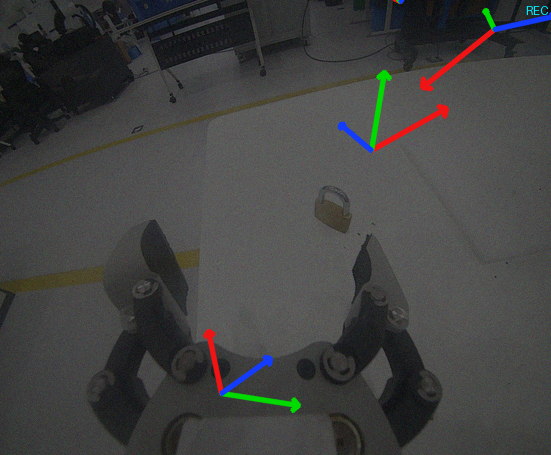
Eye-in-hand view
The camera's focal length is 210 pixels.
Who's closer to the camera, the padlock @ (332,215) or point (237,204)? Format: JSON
{"answer": "padlock @ (332,215)"}
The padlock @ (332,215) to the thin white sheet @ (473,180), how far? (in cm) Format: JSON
{"answer_cm": 19.6}
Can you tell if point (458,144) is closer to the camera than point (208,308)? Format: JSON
{"answer": false}
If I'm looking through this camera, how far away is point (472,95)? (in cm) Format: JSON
{"answer_cm": 34.1}
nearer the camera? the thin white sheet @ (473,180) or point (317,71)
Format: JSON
{"answer": "thin white sheet @ (473,180)"}
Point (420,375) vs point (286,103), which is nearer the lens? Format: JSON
{"answer": "point (420,375)"}
